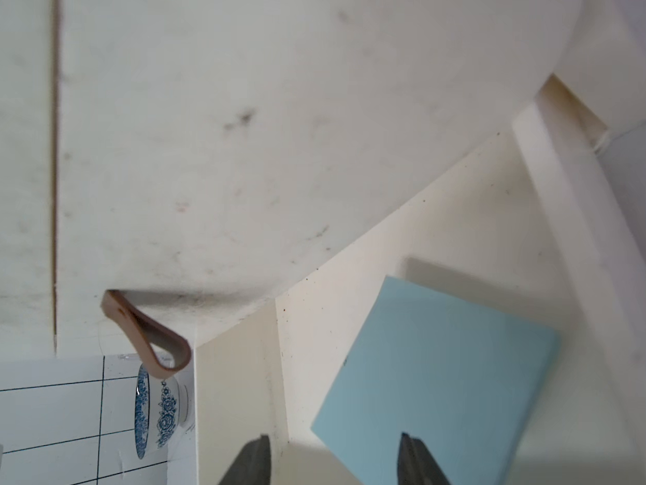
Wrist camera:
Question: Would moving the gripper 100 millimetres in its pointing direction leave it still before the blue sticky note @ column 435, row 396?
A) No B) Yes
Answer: A) No

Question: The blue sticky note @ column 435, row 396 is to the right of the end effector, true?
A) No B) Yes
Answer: B) Yes

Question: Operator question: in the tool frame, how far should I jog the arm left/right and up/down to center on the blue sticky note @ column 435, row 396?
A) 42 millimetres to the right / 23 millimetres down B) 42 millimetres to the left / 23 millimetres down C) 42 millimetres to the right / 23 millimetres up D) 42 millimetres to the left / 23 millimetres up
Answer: A) 42 millimetres to the right / 23 millimetres down

